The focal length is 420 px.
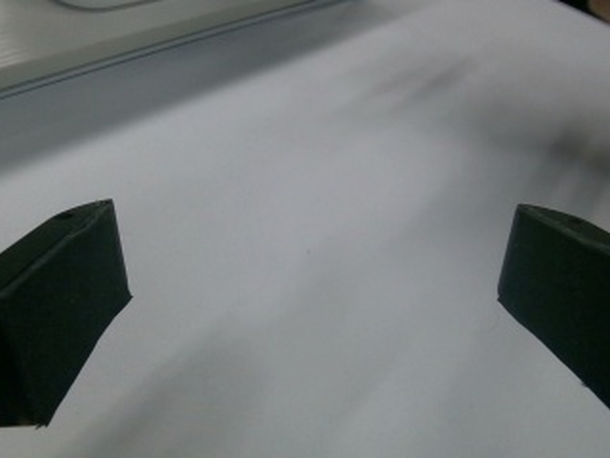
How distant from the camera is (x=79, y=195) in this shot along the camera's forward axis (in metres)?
0.16

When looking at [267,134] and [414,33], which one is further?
[414,33]

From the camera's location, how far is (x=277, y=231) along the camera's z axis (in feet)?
0.57

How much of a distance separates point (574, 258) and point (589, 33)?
455 mm

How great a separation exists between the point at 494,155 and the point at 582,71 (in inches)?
7.23

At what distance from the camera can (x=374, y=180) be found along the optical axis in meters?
0.21

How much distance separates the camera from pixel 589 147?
281mm

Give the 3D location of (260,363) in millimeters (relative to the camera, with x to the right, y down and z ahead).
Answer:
(-15, 45, 137)

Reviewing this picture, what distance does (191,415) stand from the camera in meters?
0.12

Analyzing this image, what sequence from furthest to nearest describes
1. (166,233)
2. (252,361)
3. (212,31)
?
(212,31) → (166,233) → (252,361)

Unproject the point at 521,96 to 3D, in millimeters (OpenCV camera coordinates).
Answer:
(155, -95, 305)

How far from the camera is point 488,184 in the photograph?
23.0 centimetres

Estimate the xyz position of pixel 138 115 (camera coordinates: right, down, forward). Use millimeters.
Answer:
(-82, -56, 199)

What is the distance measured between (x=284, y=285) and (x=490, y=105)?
21.2 centimetres

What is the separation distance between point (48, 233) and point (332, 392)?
0.10 meters

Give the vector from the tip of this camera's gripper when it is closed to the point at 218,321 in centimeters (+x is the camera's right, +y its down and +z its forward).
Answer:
(-3.5, 3.0, 3.1)

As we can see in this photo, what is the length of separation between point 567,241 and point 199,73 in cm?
20.8

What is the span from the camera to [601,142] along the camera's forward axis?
0.948ft

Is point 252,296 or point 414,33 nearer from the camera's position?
point 252,296

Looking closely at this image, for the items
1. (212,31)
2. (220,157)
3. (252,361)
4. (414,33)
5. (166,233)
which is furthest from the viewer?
(414,33)

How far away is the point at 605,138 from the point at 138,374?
0.33m

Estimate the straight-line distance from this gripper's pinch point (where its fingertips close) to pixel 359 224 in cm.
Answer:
7.9

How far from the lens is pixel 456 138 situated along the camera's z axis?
25.1 centimetres

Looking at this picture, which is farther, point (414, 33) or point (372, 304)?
point (414, 33)

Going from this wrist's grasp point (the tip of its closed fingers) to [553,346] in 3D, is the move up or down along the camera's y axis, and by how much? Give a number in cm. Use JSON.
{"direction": "down", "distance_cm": 2.2}

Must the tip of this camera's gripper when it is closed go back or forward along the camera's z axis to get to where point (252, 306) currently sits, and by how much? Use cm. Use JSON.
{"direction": "forward", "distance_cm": 3.8}

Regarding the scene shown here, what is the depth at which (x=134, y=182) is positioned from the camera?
0.567 feet
